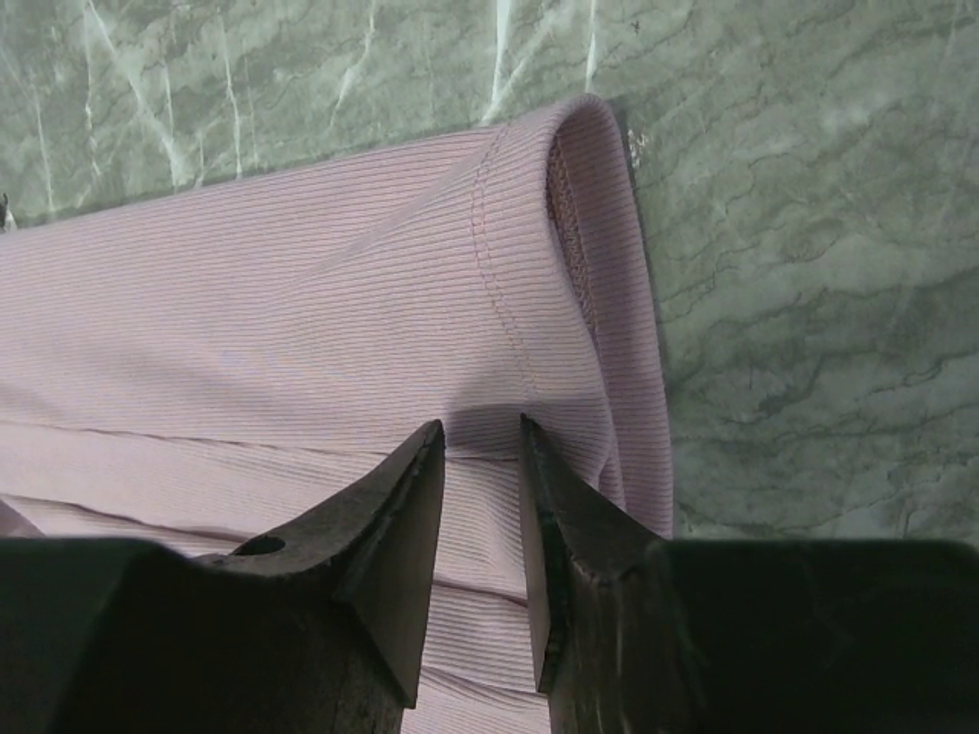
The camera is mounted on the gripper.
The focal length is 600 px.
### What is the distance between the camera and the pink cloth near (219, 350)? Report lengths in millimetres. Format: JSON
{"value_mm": 182}

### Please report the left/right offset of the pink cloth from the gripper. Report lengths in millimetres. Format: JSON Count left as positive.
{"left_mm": 81}

